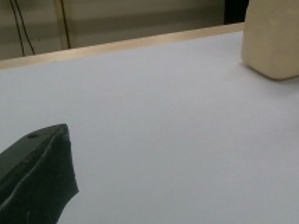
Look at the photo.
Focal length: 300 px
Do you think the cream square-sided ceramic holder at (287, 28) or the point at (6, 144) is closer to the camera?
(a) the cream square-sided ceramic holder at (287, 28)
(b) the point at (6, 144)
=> b
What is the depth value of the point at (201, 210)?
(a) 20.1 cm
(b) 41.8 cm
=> a
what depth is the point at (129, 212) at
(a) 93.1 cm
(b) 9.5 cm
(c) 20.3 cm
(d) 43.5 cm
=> c
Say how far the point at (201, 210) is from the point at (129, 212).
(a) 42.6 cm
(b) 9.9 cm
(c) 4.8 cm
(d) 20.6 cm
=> c
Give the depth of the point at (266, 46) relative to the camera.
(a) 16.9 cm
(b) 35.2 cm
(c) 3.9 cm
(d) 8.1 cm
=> b
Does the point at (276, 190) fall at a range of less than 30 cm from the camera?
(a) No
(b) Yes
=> b
